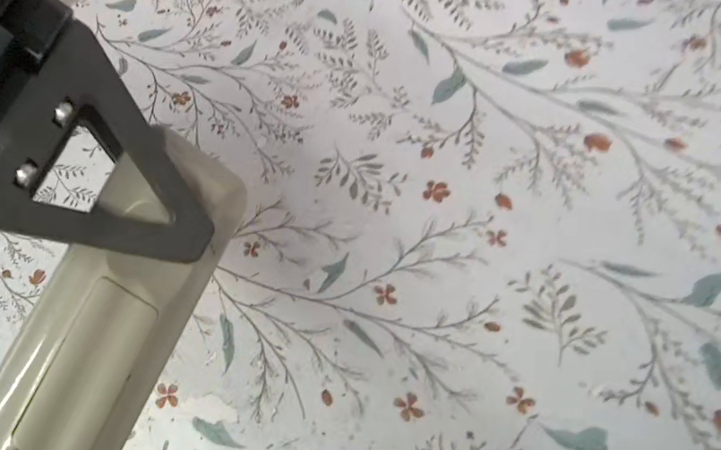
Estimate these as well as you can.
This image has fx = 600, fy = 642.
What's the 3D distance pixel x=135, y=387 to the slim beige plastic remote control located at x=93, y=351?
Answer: 19 mm
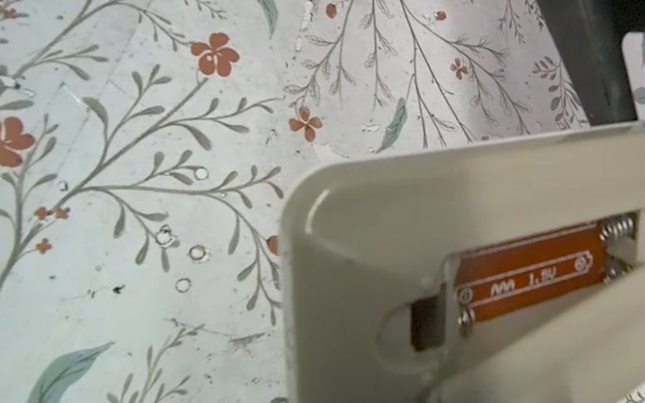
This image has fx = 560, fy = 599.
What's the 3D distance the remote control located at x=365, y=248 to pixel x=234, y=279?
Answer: 154 mm
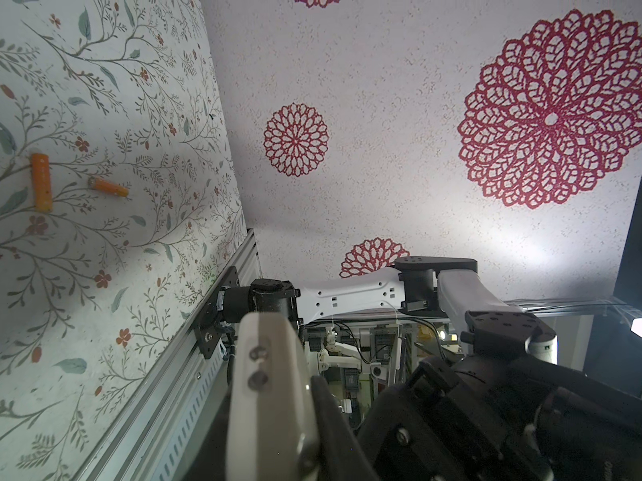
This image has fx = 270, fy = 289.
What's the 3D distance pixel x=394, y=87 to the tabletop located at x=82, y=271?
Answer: 699 mm
